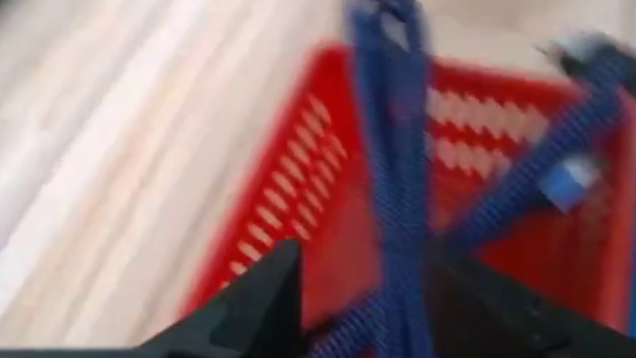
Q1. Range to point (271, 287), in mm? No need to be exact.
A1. The depth is 77 millimeters.

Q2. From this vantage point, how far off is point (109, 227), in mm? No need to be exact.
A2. Depth: 221 millimeters.

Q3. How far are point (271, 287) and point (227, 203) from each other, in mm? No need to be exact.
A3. It comes to 143 millimeters.

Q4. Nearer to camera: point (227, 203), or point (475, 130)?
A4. Point (475, 130) is the nearer one.

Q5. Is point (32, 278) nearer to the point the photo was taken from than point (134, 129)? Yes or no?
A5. yes

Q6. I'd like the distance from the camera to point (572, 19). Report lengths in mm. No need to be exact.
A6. About 236 millimeters from the camera.

